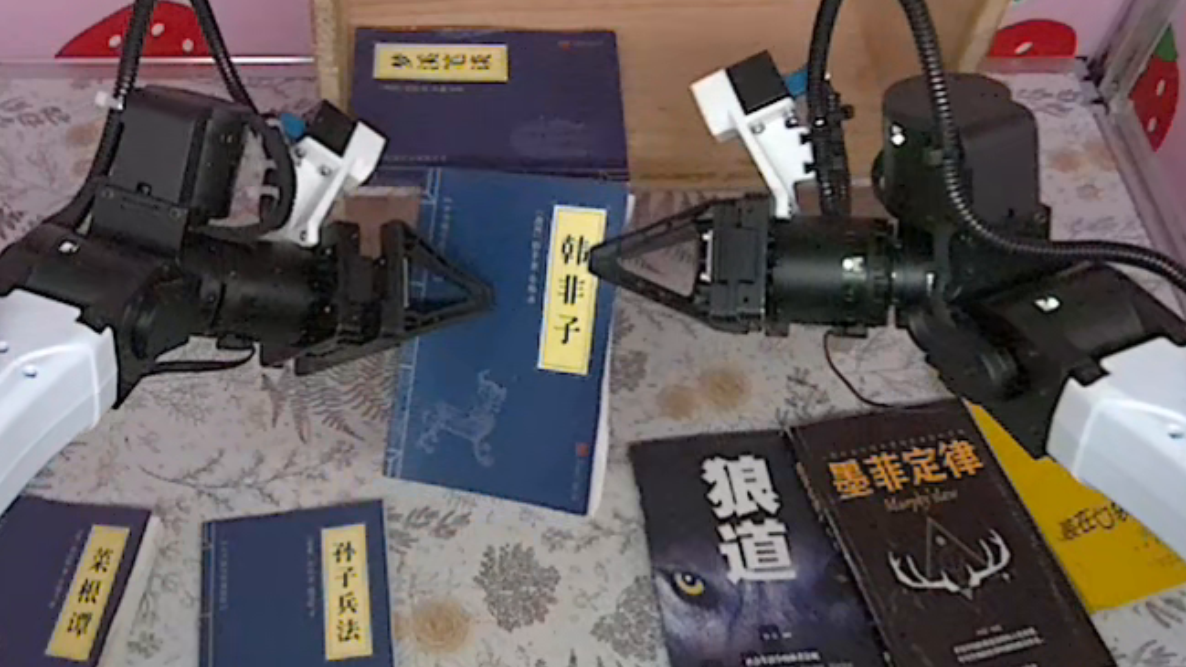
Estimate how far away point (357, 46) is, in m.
0.936
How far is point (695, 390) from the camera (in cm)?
102.9
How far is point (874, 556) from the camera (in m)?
0.904
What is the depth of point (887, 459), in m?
0.960
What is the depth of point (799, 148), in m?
0.712
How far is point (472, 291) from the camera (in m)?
0.747
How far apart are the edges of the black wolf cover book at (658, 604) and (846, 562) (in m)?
0.134
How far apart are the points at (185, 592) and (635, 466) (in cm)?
33.2
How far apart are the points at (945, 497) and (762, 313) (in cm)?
39.3
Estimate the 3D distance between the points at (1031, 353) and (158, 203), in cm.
40.5
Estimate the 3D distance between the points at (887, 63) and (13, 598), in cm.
70.8
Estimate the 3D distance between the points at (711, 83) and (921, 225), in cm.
14.1
